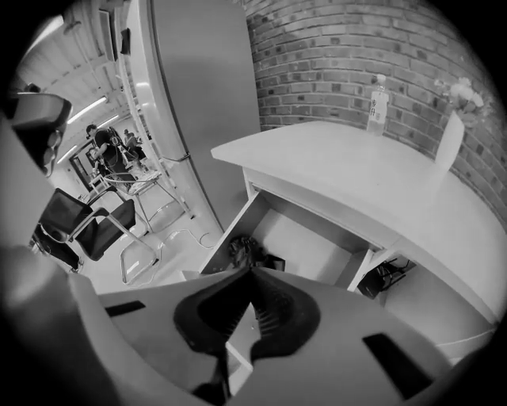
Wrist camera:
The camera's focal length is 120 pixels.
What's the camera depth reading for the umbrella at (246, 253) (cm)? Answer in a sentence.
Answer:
The umbrella at (246, 253) is at a depth of 27.4 cm.
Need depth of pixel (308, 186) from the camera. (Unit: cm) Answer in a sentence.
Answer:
Pixel (308, 186) lies at roughly 12.4 cm from the camera.
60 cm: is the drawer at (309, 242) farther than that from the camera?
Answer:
no
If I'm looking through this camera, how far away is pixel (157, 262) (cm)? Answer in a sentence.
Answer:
Pixel (157, 262) has a depth from the camera of 76.7 cm.
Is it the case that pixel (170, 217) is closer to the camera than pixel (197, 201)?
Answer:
no
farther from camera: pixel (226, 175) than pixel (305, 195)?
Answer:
yes
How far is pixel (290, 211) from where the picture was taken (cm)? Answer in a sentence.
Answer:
The z-distance from the camera to pixel (290, 211) is 30.6 cm.
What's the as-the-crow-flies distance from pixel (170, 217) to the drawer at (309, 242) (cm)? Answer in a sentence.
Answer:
Pixel (170, 217) and the drawer at (309, 242) sit about 136.2 cm from each other.
